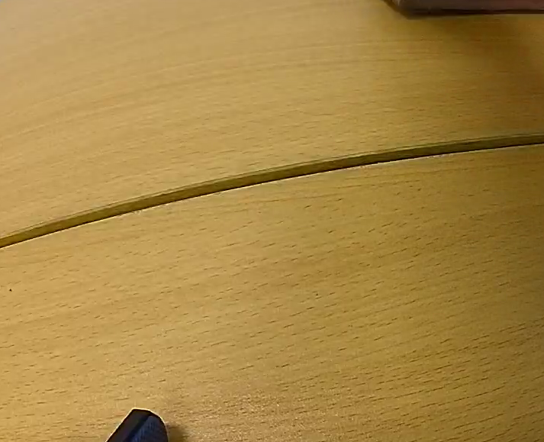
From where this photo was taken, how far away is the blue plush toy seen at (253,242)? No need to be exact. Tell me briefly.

There isn't a blue plush toy in this view.

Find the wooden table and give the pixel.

(372,286)

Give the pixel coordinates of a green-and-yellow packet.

I can't tell, because I don't see any green-and-yellow packet.

